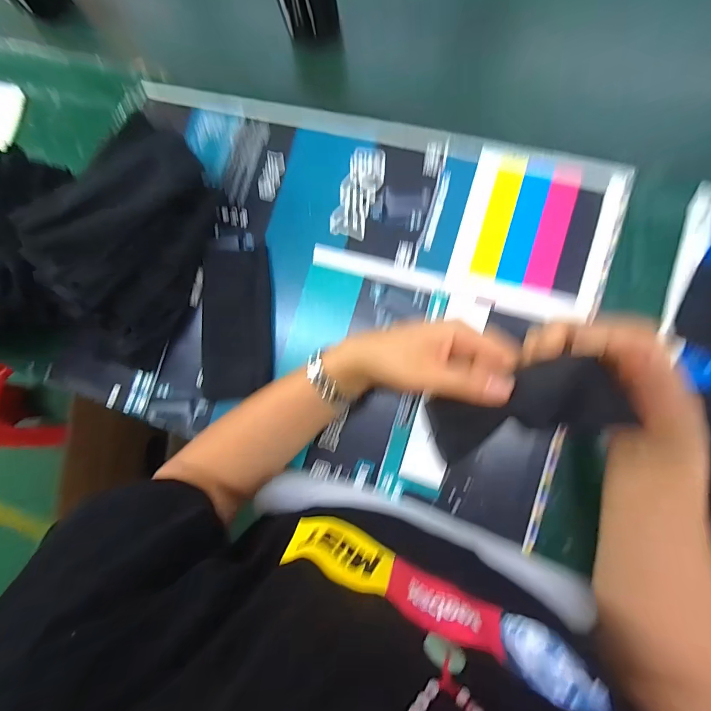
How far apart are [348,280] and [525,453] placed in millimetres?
249

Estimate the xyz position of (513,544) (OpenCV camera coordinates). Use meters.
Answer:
(0.149, 0.178, 0.354)

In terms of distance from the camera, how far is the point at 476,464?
363 millimetres

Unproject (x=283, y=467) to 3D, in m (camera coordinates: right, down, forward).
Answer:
(-0.072, 0.111, 0.373)

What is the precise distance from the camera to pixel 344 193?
16.08 inches

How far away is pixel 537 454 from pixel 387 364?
18.6cm

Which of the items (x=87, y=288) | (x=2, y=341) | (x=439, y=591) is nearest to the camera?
(x=439, y=591)

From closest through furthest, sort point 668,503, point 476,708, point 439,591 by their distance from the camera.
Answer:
point 476,708
point 439,591
point 668,503

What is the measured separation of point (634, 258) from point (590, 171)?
0.096 metres

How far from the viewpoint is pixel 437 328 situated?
0.281 metres

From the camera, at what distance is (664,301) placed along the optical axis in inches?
14.15

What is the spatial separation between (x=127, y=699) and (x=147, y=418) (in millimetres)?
309

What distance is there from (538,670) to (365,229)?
383mm

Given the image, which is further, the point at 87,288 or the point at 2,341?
the point at 2,341

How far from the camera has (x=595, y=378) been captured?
0.789 ft

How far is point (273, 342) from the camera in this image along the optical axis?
411 mm

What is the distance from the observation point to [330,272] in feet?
1.341

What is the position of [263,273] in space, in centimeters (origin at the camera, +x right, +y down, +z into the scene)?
(-10.3, -9.2, 41.8)

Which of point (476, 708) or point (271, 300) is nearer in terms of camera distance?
point (476, 708)

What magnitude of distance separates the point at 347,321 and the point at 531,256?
197 millimetres

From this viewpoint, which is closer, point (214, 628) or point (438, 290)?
point (214, 628)

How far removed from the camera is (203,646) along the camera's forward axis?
6.66 inches

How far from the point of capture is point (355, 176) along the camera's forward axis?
40.7 cm
